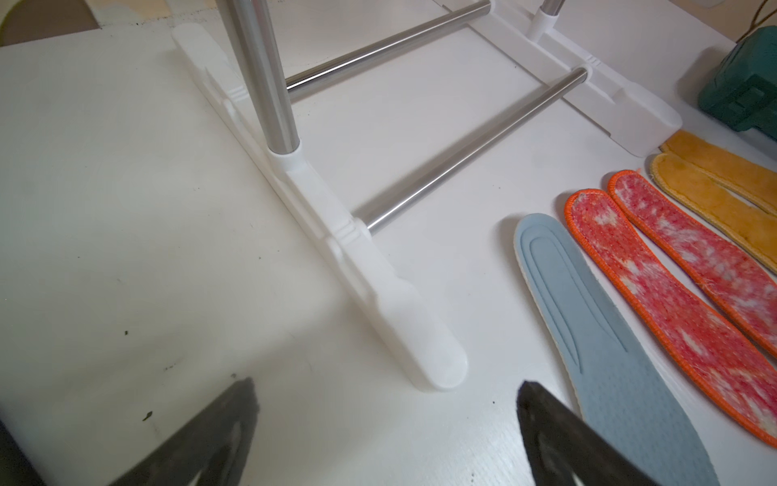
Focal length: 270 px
Prompt: my fingertips and the grey-blue insole at 629,407: how far apart in inches?
Response: My estimate: 8.8 in.

